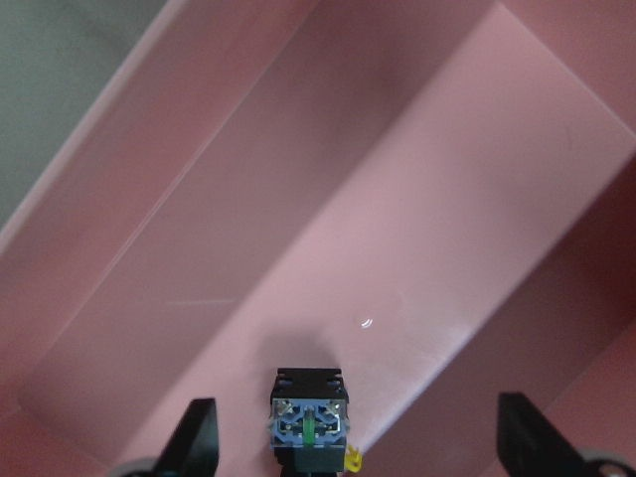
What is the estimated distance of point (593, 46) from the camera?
0.19m

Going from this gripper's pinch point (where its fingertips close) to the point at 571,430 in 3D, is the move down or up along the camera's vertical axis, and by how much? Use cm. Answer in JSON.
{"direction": "down", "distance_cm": 3.4}

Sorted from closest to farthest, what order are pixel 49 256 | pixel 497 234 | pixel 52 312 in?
pixel 49 256 → pixel 52 312 → pixel 497 234

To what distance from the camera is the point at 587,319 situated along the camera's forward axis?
0.754 ft

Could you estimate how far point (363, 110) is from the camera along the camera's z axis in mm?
209

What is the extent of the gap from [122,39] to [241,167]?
0.08 m

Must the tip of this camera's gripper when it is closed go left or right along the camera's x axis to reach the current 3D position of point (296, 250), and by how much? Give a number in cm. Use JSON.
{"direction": "left", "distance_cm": 2.3}

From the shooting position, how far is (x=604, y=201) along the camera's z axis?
0.720ft

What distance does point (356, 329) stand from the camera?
0.23m

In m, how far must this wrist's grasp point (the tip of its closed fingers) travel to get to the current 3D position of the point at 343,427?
0.05

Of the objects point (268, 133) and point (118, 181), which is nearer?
point (118, 181)

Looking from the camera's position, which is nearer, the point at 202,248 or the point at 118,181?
the point at 118,181

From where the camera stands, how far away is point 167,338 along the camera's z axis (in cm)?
22.6

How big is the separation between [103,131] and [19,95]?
12.3cm

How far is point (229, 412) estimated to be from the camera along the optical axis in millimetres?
235

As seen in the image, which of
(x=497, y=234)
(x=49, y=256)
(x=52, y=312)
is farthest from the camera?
(x=497, y=234)

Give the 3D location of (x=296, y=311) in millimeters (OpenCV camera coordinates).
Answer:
(-11, 35, 226)

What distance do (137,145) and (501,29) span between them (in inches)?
6.43

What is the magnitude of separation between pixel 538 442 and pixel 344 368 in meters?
0.12

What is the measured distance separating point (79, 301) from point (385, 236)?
0.488ft

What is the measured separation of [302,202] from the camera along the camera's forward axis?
8.51 inches

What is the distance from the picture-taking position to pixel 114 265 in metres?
0.22

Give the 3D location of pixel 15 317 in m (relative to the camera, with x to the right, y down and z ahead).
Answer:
(-0.107, 0.027, 0.162)

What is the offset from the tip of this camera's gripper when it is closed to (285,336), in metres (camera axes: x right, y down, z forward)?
(-0.029, -0.010, 0.068)

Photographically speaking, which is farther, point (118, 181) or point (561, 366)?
point (561, 366)

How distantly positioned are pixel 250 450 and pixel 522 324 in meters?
0.15

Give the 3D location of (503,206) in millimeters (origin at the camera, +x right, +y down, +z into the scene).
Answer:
(87, -16, 219)
